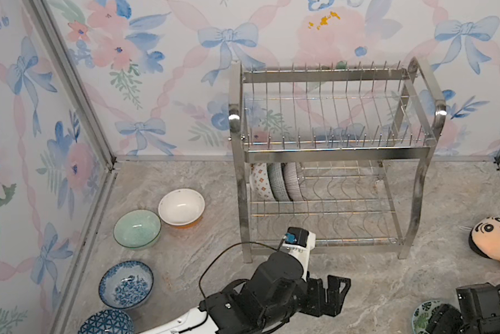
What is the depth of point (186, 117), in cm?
115.6
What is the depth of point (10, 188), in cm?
82.3
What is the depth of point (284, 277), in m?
0.586
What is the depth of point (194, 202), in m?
1.077
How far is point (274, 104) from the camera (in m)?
1.148
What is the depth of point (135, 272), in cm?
95.6
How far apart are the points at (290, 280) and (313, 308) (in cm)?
12.8
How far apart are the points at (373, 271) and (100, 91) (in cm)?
84.5
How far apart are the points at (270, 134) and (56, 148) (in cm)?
55.7
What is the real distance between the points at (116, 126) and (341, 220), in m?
0.691
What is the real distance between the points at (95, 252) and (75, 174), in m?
0.226
